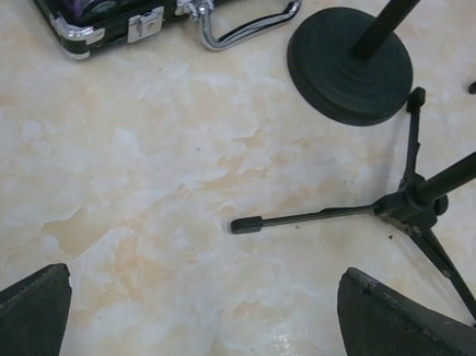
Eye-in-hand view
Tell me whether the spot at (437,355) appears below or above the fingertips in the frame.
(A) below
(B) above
(A) below
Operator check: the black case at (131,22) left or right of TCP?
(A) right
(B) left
(B) left
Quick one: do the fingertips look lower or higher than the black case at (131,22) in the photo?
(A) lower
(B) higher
(A) lower
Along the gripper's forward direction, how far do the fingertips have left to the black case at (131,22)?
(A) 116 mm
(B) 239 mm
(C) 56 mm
(B) 239 mm
